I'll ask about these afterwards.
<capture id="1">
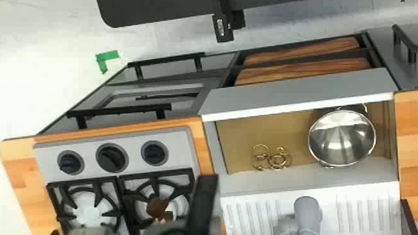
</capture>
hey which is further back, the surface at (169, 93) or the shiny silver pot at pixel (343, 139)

The surface at (169, 93) is farther.

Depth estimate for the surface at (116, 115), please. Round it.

About 95 cm from the camera.

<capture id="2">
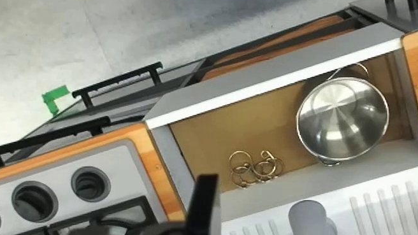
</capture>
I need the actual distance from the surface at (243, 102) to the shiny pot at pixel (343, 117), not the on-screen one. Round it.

~14 cm

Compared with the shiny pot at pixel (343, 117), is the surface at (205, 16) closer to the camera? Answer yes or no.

no

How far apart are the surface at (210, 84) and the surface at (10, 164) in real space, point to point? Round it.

Roughly 30 cm in a straight line.

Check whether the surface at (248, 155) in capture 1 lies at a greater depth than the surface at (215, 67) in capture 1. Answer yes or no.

no

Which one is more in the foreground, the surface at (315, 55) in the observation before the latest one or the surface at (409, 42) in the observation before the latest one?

Looks like the surface at (409, 42) in the observation before the latest one.

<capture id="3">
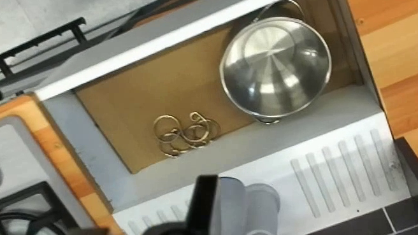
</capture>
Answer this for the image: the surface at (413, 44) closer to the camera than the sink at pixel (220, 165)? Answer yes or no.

yes

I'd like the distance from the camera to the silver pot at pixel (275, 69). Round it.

The silver pot at pixel (275, 69) sits about 53 cm away.

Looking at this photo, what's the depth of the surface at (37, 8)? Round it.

Its depth is about 105 cm.

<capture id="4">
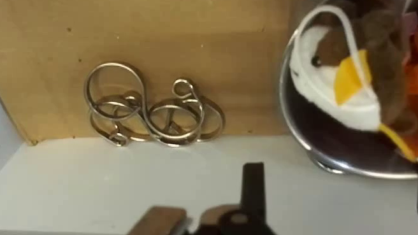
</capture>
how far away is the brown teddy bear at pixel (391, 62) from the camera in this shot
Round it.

About 16 cm from the camera.

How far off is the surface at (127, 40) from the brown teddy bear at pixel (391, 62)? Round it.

15 cm

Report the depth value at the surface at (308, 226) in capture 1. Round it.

Estimated at 79 cm.

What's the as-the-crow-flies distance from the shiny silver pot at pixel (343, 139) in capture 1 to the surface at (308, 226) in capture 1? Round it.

Looks like 17 cm.

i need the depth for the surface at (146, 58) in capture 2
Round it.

Estimated at 117 cm.

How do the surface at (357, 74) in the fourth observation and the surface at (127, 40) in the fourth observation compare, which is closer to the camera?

Going with the surface at (357, 74) in the fourth observation.

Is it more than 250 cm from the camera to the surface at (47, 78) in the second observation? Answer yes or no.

no

